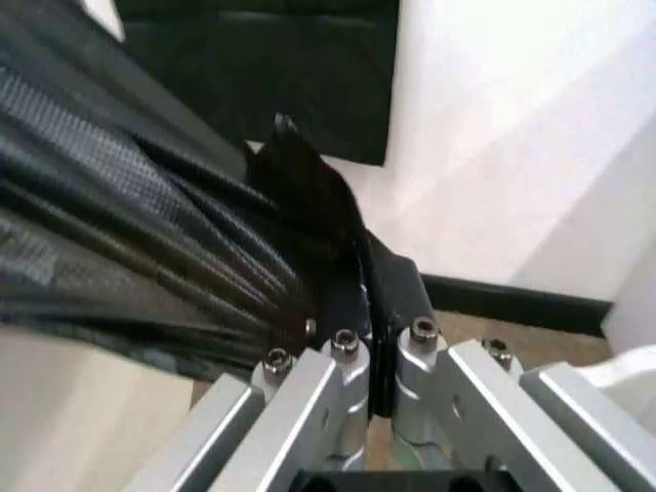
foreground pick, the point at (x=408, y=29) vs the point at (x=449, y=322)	the point at (x=408, y=29)
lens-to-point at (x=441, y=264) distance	49 cm
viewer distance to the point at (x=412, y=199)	44 cm
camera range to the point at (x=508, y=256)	46 cm
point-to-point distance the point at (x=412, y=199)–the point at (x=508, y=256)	15 cm
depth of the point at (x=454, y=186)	42 cm
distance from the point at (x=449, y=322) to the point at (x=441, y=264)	7 cm
